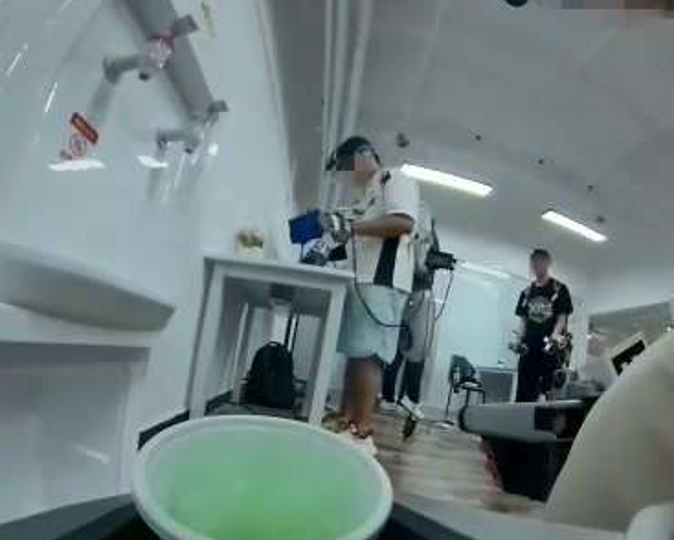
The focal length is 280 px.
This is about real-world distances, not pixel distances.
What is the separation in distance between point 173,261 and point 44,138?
0.211 m

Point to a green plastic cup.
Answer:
(259,539)

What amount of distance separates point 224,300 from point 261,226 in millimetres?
911

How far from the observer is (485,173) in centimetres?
438.2

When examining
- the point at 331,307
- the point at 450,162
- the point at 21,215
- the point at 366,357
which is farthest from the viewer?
the point at 450,162

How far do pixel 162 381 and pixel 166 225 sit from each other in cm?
70.5

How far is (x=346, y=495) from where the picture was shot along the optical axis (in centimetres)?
6.8

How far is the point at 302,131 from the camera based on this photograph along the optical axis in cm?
347.9

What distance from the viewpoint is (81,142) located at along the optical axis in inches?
6.74

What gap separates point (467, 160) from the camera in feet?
14.096

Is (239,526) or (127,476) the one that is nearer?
(239,526)

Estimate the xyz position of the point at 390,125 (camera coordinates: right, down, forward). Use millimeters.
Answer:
(794, -2026, 4025)

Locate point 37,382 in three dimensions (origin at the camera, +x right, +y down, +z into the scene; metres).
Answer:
(-0.406, 0.130, 0.218)

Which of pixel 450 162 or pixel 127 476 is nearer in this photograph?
pixel 127 476

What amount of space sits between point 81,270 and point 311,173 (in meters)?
4.236

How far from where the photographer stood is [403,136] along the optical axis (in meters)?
3.343

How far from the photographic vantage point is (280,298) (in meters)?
1.254

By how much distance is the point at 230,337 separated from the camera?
153.9cm
